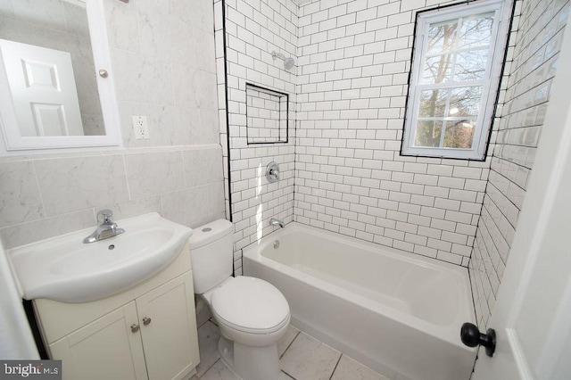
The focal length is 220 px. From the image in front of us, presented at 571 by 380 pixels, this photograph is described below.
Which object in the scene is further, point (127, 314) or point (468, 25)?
point (468, 25)

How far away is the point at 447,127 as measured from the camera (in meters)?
1.67

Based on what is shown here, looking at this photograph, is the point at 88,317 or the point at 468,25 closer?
the point at 88,317

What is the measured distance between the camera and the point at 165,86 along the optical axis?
4.36 ft

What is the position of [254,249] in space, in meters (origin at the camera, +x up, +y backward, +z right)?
(-0.52, -1.94, -0.27)

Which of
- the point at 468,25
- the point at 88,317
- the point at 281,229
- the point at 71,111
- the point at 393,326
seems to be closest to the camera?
the point at 88,317

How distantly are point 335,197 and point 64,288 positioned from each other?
1.93 metres

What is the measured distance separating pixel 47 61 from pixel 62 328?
3.65ft

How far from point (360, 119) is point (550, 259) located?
5.61 feet

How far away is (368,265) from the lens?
6.61 feet

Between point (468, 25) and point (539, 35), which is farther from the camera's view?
point (468, 25)

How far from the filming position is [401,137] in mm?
1788

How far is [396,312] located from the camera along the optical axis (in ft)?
4.33

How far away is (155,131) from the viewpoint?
1318 mm

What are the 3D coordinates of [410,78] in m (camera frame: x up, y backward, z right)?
(0.84, -1.69, 0.95)

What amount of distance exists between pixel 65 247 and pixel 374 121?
6.96ft

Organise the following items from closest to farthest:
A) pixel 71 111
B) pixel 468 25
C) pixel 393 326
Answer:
1. pixel 71 111
2. pixel 393 326
3. pixel 468 25

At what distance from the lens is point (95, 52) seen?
1081 mm

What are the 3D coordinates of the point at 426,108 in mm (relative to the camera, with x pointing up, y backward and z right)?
(629, -1714, 1084)

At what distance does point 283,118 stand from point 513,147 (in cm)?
166

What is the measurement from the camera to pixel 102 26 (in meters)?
1.08

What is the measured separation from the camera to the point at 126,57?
3.80ft

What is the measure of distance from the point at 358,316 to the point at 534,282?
1164 millimetres
